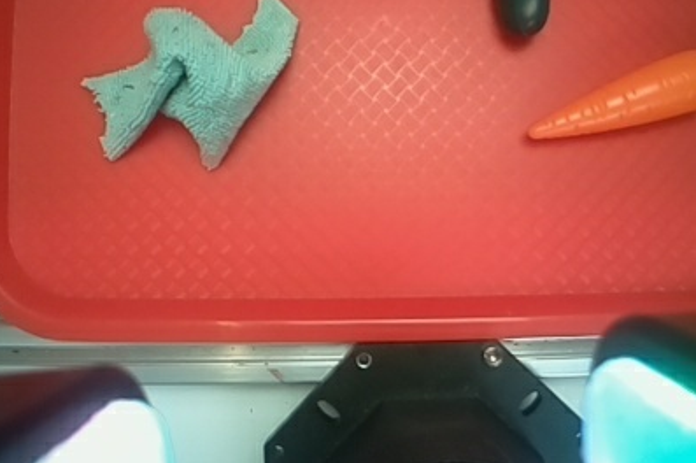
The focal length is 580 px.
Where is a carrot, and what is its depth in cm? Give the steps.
Position in the image: (633, 93)
Edge pixels: (646, 68), (663, 119)
Size in the image = sqrt((663 - 646)**2 + (119 - 68)**2) = 54 px
True size ~ 2.6 cm
Distance from the camera = focal length * true size / size in the image = 580 * 2.6 / 54 = 27.9 cm
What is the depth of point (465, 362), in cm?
26.0
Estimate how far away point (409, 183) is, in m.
0.278
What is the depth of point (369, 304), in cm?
27.3
